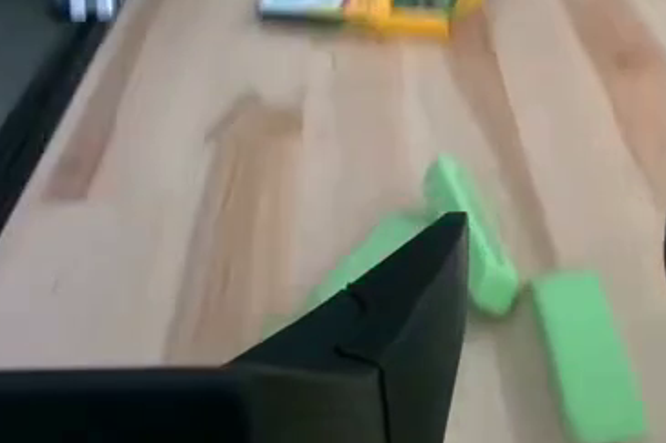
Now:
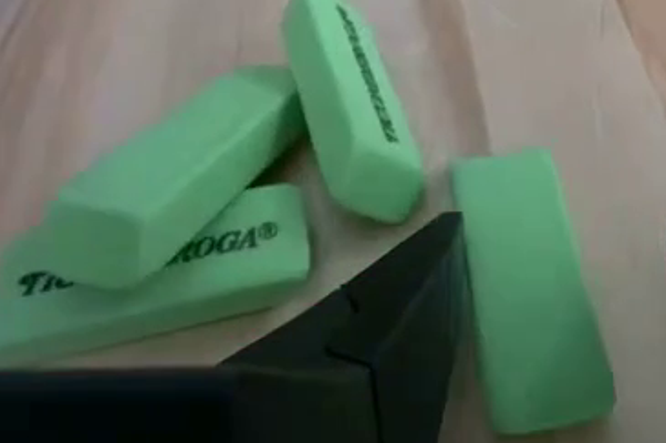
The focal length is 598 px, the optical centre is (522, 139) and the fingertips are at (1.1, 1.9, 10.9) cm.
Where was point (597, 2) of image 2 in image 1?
[622, 165]
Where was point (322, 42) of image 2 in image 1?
[456, 197]
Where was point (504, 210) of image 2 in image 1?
[569, 311]
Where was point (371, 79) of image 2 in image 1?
[484, 222]
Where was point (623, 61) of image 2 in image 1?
[645, 211]
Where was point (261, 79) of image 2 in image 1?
[412, 220]
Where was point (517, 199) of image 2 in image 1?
[580, 302]
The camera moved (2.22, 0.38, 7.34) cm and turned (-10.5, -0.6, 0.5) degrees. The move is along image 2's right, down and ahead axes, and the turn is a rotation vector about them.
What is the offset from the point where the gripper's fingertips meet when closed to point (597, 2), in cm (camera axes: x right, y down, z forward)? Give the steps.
Match in image 1: (622, 165)
Lens distortion: small
Without the rotation = (622, 165) rotated by (10.5, 0.6, -0.5) degrees = (629, 54)
Parallax in y = 54 - 2 = 52 px
Pixels from centre = 54 - 139 = -85 px
Depth = (focal length * move down - pixels from centre * move ahead) / parallax = (598 * 0.38 - (-85) * 7.34) / 52 = (227.24 - (-623.9)) / 52 = 851.14 / 52 = 16.4 cm
Right of the camera = (x - centre x) * depth / focal length = (597 - 522) * 16.4 / 598 = 2.1 cm
Down from the camera = (y - centre y) * depth / focal length = (2 - 139) * 16.4 / 598 = -3.8 cm
From the fingertips = (right, down, depth) - fingertips = (2.1, -3.8, 16.4) - (1.1, 1.9, 10.9) = (1.0, -5.7, 5.5) cm
Would the fingertips close on that exact spot? no
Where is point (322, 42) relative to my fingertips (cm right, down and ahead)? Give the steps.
Match in image 1: (456, 197)
Lens distortion: small
Without the rotation = (456, 197) rotated by (10.5, 0.6, -0.5) degrees = (462, 88)
Parallax in x = 462 - 322 = 140 px
Pixels from centre = 462 - 522 = -60 px
Depth = (focal length * move right - pixels from centre * move ahead) / parallax = (598 * 2.22 - (-60) * 7.34) / 140 = (1327.56 - (-440.4)) / 140 = 1767.96 / 140 = 12.6 cm
Right of the camera = (x - centre x) * depth / focal length = (322 - 522) * 12.6 / 598 = -4.2 cm
Down from the camera = (y - centre y) * depth / focal length = (42 - 139) * 12.6 / 598 = -2.0 cm
From the fingertips = (right, down, depth) - fingertips = (-4.2, -2.0, 12.6) - (1.1, 1.9, 10.9) = (-5.3, -3.9, 1.7) cm
Would the fingertips close on that exact spot? no
